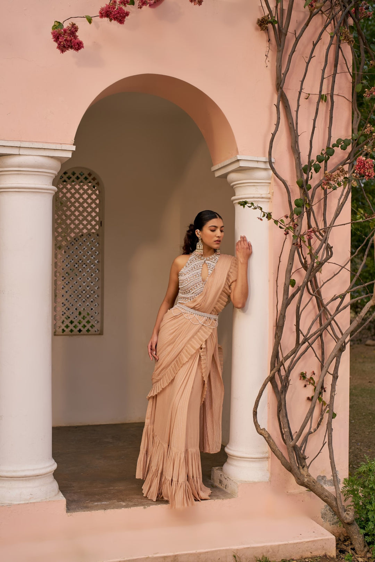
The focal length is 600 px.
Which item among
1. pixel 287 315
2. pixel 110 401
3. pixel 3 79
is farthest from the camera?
pixel 110 401

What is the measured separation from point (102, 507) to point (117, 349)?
267 centimetres

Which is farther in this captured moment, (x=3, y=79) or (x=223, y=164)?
(x=223, y=164)

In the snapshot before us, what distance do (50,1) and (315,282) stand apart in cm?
234

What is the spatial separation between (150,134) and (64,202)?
1150mm

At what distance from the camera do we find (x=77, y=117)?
351 cm

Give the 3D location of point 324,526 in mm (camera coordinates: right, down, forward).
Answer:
(915, 1644, 4012)

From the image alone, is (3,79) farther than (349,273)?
No

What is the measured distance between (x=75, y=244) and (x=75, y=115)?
2718mm

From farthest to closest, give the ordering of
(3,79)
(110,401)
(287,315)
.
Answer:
(110,401), (287,315), (3,79)

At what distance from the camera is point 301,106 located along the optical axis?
158 inches

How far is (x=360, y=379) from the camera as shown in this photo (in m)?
10.4

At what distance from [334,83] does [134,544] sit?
3121mm

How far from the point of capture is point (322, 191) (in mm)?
4047

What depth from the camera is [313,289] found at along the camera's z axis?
3922 mm

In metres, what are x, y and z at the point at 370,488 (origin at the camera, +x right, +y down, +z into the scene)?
(1.18, 1.34, 3.86)

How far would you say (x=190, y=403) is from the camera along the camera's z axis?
369 cm

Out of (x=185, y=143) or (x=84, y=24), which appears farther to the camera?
(x=185, y=143)

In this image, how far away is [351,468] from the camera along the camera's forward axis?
5707 millimetres

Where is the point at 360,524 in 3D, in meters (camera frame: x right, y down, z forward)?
(1.13, 1.59, 3.92)

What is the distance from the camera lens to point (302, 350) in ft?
13.2

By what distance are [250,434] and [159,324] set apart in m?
0.93

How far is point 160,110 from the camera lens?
6.03 metres
